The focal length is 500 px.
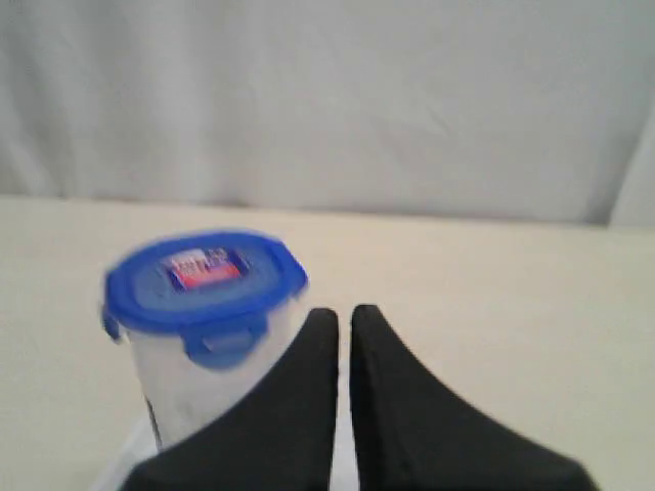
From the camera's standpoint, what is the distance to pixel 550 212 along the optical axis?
2.394ft

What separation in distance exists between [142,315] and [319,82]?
539 mm

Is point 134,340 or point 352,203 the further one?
point 352,203

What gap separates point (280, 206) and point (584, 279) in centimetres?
41.8

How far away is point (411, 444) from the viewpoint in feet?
0.20

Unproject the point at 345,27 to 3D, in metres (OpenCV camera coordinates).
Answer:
(0.024, -0.253, 0.645)

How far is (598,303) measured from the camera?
52.5 cm

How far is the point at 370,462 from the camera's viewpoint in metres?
0.08

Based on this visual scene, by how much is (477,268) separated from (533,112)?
0.765 feet

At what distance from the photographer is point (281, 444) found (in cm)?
6.1

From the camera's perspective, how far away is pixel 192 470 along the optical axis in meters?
0.05

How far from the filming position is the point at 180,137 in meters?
0.73

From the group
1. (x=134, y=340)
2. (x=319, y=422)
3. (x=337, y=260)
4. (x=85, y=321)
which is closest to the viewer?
(x=319, y=422)

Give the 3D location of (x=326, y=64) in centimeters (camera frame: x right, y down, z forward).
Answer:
(0.1, -21.3, 66.7)

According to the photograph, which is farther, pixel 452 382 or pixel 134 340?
pixel 452 382

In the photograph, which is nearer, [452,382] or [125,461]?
[125,461]

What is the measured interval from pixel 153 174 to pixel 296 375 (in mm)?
733

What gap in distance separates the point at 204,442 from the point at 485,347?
0.43 meters

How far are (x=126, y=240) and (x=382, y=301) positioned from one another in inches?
13.44

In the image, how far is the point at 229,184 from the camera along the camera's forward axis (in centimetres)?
76.0

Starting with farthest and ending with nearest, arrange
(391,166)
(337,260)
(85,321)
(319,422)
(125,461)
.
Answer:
(391,166)
(337,260)
(85,321)
(125,461)
(319,422)

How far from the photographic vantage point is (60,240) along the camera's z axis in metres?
0.64

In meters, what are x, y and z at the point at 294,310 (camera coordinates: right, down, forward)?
(-0.033, 0.085, 0.508)
